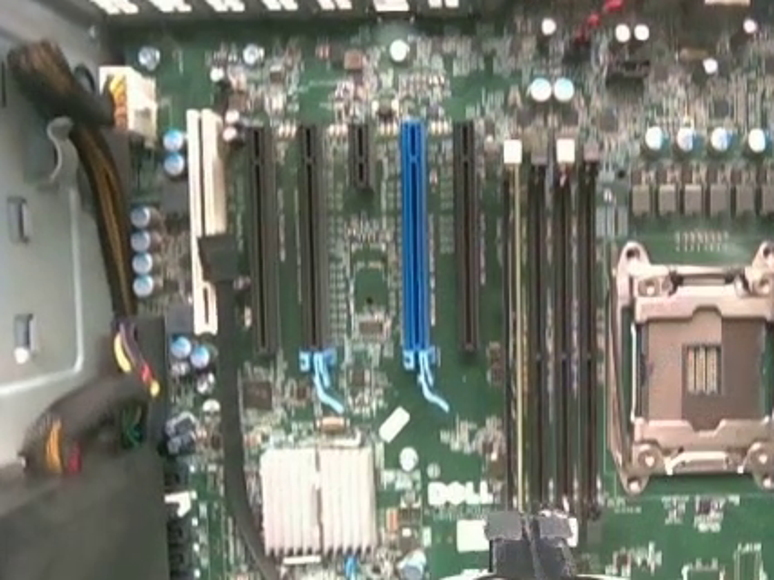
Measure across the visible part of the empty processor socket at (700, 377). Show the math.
Real span: about 8.5 cm
Endpoints: (699, 266), (702, 474)
Apparent span = sqrt((702 - 699)^2 + (474 - 266)^2) = 208 px
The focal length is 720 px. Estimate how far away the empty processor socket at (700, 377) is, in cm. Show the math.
Distance from the camera = focal length * real span / apparent span = 720 * 8.5 / 208 = 29.4 cm
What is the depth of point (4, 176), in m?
0.224
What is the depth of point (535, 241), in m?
0.290
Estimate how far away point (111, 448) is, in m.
0.254
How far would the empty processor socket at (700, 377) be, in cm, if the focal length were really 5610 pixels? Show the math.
Distance from the camera = focal length * real span / apparent span = 5610 * 8.5 / 208 = 229.3 cm
